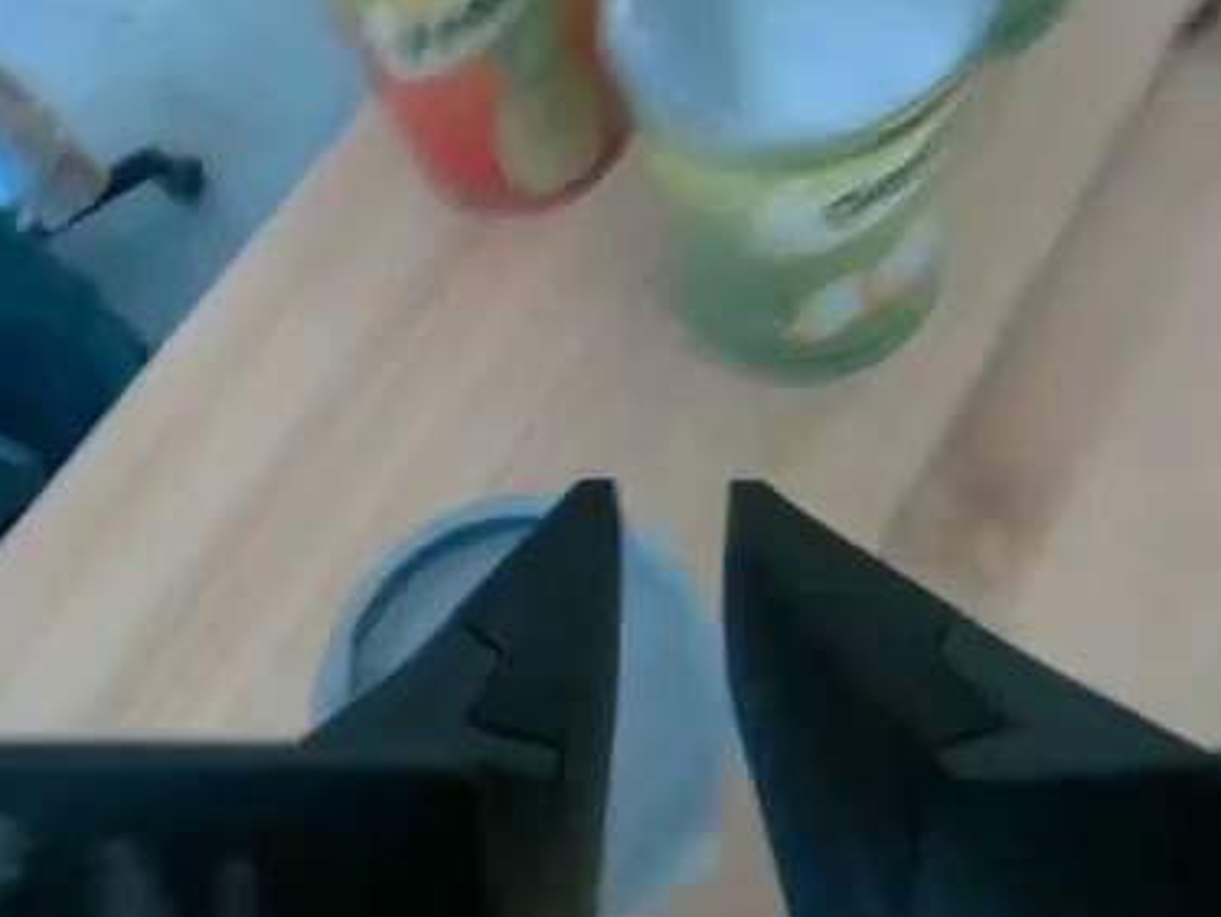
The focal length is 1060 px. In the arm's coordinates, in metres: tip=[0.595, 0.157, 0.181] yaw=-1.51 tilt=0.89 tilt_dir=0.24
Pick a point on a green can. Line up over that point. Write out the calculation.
Green can: at (811, 128)
Spot straight below the gripper: (761, 791)
Gap right in the image ≈ 0.023 m
Gap up in the image ≈ 0.084 m
Image right, in the arm's axes = (cos(yaw), sin(yaw)) = (cos(-1.51), sin(-1.51)) = (0.061, -0.998)
Image up, in the arm's axes = (-sin(yaw), cos(yaw)) = (0.998, 0.061)
Move = gap right × image right + gap up × image up = 0.023 × (0.061, -0.998) + 0.084 × (0.998, 0.061) = (0.085, -0.018) m
New position = tip + move = (0.595, 0.157) + (0.085, -0.018) = (0.680, 0.139) m
Distance to move = √(0.085² + (-0.018)²) = 0.087 m
Lined up before the move (within 0.02 m)? 0.087 ≥ 0.02, so no
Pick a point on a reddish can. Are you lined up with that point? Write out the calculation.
Reddish can: at (471, 17)
Spot straight below the gripper: (761, 791)
Gap right in the image ≈ -0.044 m
Gap up in the image ≈ 0.144 m
Image right, in the arm's axes = (cos(yaw), sin(yaw)) = (cos(-1.51), sin(-1.51)) = (0.061, -0.998)
Image up, in the arm's axes = (-sin(yaw), cos(yaw)) = (0.998, 0.061)
Move = gap right × image right + gap up × image up = -0.044 × (0.061, -0.998) + 0.144 × (0.998, 0.061) = (0.141, 0.053) m
New position = tip + move = (0.595, 0.157) + (0.141, 0.053) = (0.736, 0.210) m
Distance to move = √(0.141² + 0.053²) = 0.151 m
Lined up (within 0.02 m)? 0.151 ≥ 0.02, so no
